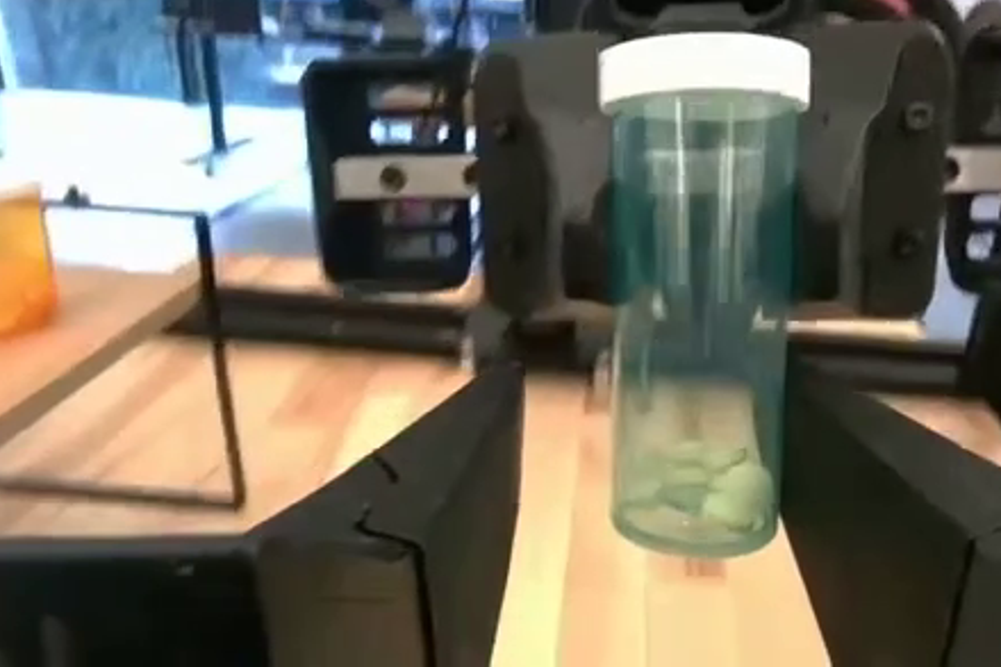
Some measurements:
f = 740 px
With the gripper at the image centre, which of its sides is less likely to bump the bottle located at 706,89, right or left?

left

Would the white cap located at 660,64 have to move leftward in the picture to reach its centre?

yes

